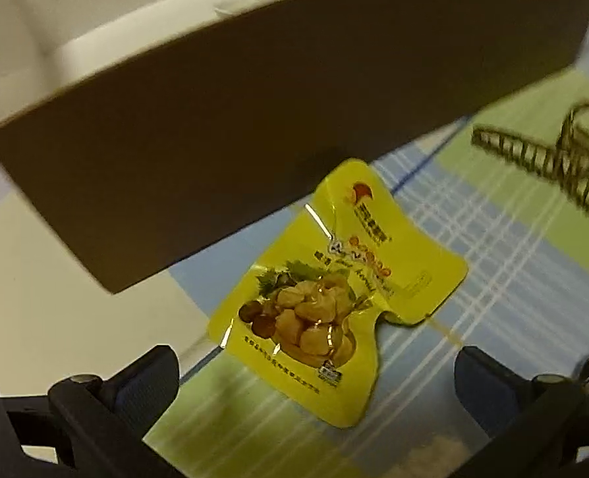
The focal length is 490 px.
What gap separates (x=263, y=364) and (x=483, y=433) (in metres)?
0.100

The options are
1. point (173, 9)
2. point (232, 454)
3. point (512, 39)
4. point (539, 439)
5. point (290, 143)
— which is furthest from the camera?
point (173, 9)

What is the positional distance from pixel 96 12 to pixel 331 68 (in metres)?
0.264

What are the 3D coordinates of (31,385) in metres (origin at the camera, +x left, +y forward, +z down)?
(0.132, 0.214, 0.073)

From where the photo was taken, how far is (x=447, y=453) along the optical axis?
0.603 feet

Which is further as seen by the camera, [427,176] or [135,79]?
[427,176]

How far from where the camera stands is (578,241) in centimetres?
22.9

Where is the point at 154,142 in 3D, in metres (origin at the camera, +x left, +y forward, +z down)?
(0.053, 0.178, -0.036)

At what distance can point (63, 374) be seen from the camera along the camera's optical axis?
0.710 ft

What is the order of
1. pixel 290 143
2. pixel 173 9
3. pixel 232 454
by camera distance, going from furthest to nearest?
pixel 173 9 > pixel 290 143 > pixel 232 454

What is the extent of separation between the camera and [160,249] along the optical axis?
23.0cm

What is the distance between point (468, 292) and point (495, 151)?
0.092m

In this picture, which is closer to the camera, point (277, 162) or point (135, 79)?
point (135, 79)

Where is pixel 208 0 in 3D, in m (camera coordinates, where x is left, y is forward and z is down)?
(0.072, 0.366, -0.195)

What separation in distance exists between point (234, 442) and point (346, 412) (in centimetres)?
5.0

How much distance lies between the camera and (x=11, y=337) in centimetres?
22.8

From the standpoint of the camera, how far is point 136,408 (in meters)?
0.110

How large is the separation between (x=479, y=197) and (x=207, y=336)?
6.19 inches

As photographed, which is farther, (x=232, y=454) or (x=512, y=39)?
(x=512, y=39)

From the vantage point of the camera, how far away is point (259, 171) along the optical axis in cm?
22.3

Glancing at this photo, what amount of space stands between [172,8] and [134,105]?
0.254 metres

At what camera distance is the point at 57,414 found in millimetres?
83

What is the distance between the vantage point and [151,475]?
2.59 inches
